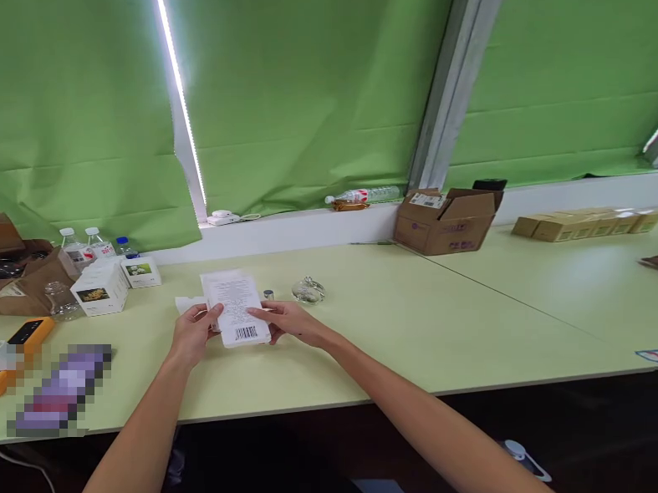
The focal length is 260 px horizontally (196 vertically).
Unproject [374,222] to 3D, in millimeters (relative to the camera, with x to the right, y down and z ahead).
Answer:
(122, -93, 903)

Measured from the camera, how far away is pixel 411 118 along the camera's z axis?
2.904 feet

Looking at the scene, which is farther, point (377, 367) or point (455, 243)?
point (455, 243)

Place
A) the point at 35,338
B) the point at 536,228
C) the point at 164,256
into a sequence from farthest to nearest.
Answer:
the point at 536,228
the point at 164,256
the point at 35,338

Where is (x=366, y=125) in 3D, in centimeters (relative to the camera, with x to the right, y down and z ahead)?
(8.5, -43.0, 81.8)

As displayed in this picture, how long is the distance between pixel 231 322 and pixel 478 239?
2.395ft

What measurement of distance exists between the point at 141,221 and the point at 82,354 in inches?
18.54

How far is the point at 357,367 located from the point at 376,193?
0.710m

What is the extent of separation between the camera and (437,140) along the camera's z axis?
91.7 centimetres

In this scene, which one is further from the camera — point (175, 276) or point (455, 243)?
point (455, 243)

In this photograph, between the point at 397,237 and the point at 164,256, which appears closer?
the point at 164,256

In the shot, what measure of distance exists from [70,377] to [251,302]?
0.339 m

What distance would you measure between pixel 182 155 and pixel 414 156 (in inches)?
27.20

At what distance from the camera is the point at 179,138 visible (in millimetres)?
619

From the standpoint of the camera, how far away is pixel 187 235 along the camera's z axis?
68.8 cm

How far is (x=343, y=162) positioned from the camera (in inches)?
33.19

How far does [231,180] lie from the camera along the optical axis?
2.548 feet

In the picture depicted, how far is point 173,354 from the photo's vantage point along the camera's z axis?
317mm

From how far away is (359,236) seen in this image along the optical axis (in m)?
0.906

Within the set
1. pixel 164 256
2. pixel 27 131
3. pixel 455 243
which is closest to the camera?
pixel 27 131

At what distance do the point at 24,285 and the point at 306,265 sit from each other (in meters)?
0.716

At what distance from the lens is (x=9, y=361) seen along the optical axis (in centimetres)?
26.5

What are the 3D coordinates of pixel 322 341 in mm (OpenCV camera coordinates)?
(-9, 182, 396)
